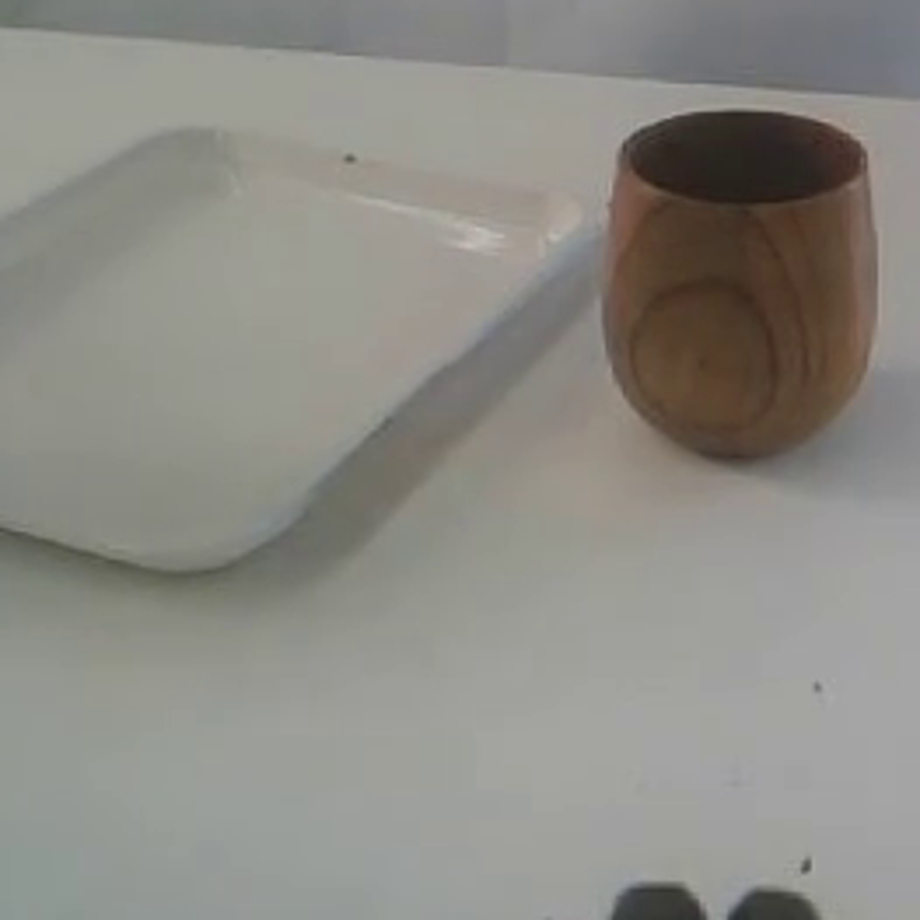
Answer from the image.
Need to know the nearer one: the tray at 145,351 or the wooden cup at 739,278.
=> The wooden cup
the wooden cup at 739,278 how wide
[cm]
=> 7.2 cm
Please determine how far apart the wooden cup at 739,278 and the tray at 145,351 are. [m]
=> 0.200 m
